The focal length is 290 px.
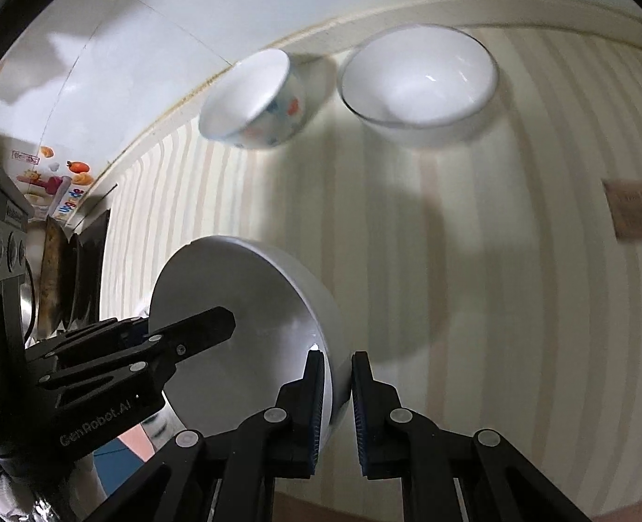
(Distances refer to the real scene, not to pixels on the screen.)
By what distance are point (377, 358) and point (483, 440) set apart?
0.469 ft

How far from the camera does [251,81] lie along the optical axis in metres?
0.274

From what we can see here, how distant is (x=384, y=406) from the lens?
0.256 ft

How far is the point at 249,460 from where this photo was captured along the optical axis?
0.179 ft

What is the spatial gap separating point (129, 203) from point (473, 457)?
59.6 centimetres

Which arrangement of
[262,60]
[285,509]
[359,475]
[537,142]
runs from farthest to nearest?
[262,60] → [285,509] → [359,475] → [537,142]

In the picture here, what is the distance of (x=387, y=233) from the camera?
0.209 m

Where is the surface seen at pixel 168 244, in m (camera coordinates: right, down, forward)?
(-0.205, -0.026, 0.350)

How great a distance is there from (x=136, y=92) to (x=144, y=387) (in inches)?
16.11

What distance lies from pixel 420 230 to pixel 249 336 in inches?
5.34

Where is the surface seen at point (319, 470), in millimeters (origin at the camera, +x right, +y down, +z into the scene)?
(-4, 179, 200)

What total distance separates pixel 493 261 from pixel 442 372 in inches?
3.25

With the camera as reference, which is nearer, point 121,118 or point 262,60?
point 262,60

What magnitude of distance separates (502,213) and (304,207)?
16.1cm

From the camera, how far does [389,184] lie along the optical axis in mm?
215

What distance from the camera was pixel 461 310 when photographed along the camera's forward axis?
0.572 ft

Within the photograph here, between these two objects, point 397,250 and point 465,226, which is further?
point 397,250

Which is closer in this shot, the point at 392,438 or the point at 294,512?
the point at 392,438

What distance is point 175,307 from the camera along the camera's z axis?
149 mm

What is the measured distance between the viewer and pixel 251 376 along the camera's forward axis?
162 millimetres

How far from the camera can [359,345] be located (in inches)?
8.06

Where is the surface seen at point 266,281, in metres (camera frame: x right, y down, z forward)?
(-0.030, 0.011, 0.159)

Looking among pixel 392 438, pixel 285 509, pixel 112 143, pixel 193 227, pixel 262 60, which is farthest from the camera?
pixel 112 143
